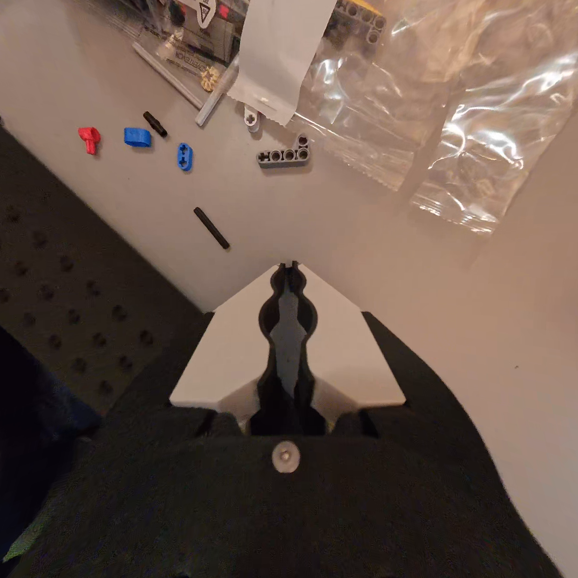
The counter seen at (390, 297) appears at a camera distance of 15.3 cm.
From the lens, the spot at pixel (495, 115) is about 13.5 cm away.
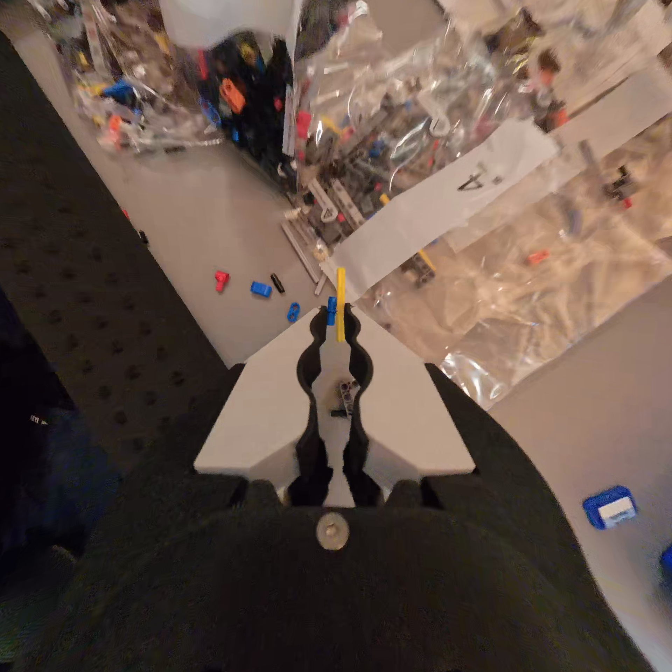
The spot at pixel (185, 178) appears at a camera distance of 23.1 cm.
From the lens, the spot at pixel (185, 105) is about 22.6 cm away.
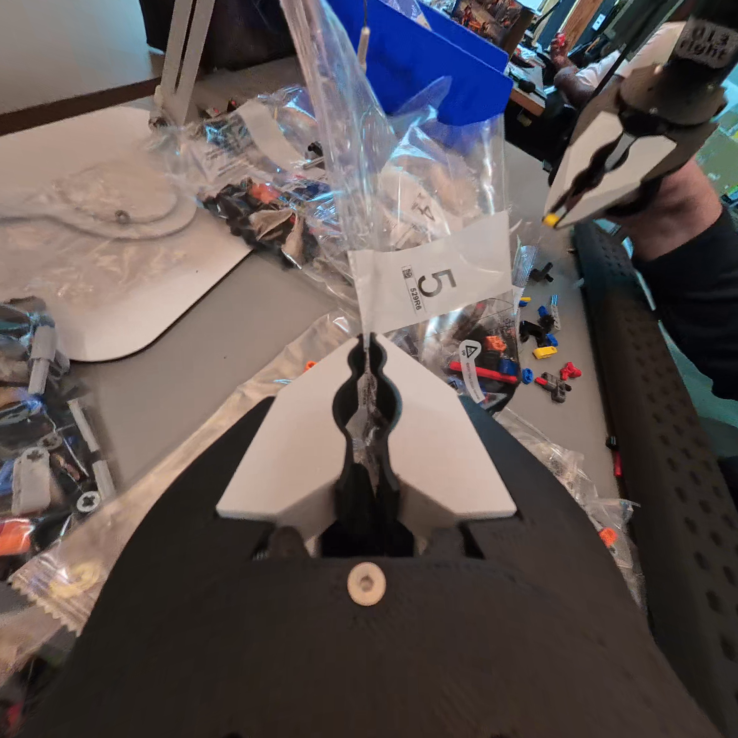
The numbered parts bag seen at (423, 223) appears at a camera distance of 14.2 cm.
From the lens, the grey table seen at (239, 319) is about 19.8 cm away.
